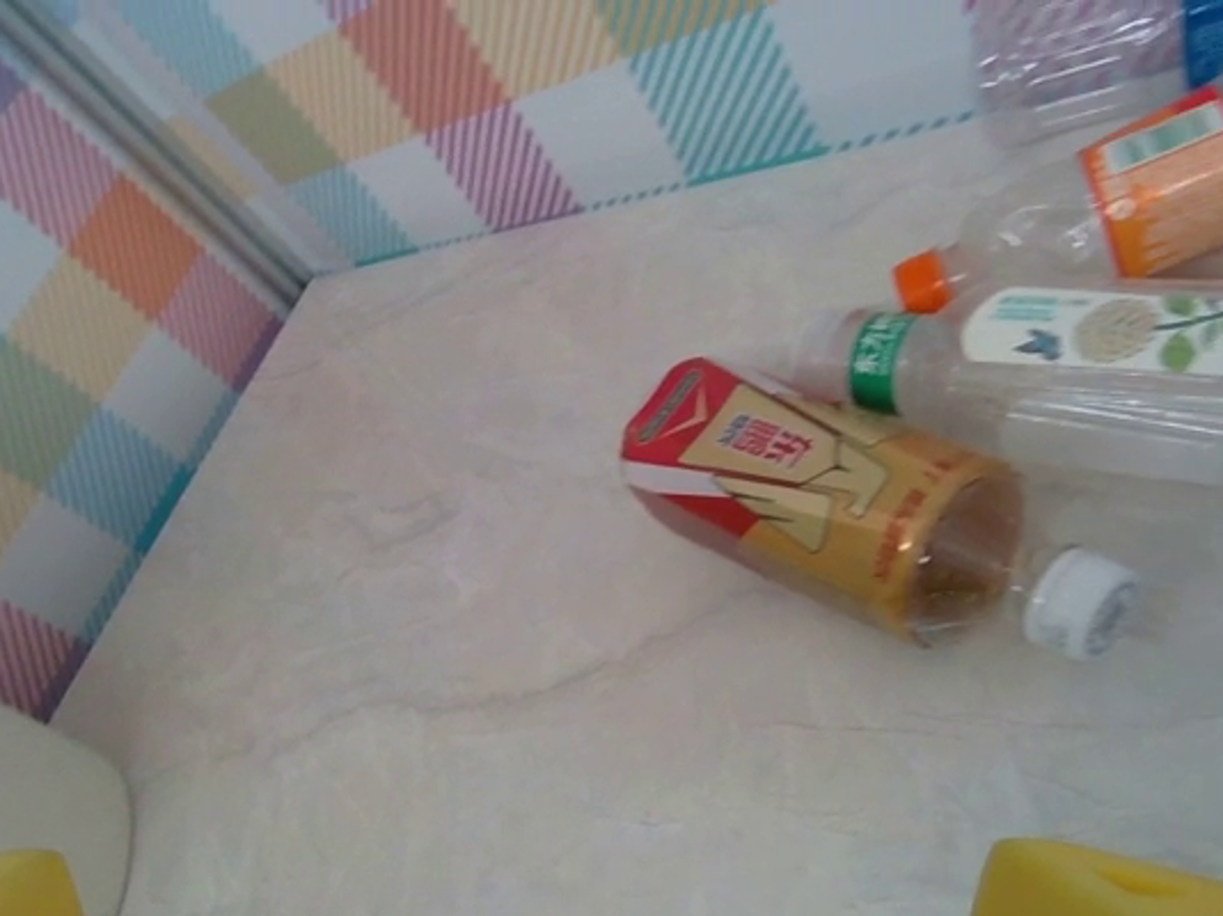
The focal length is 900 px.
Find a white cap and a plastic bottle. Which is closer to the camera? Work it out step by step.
White cap: pixel (1086, 594), depth ≈ 25.1 cm
Plastic bottle: pixel (889, 520), depth ≈ 27.9 cm
Compare the depths: 25.1 < 27.9
Answer: white cap
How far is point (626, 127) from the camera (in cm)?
55.3
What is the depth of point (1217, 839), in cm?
24.4
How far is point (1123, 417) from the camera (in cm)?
26.8
